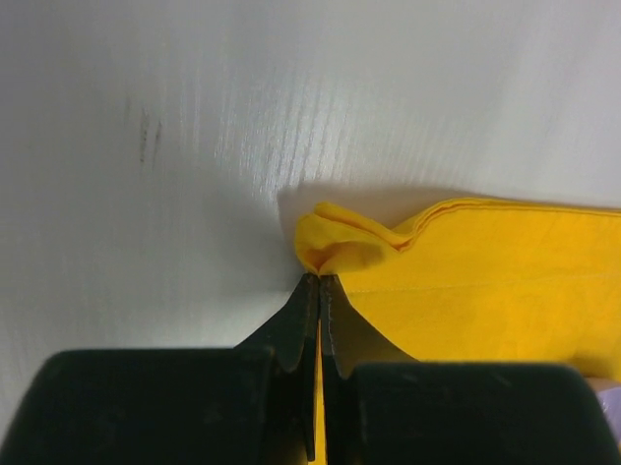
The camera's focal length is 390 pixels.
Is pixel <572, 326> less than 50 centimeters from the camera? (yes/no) Yes.
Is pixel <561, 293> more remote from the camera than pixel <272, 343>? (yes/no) Yes.
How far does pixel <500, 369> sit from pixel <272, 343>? Approximately 5.5 centimeters.
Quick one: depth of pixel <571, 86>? Approximately 15.7 centimeters.
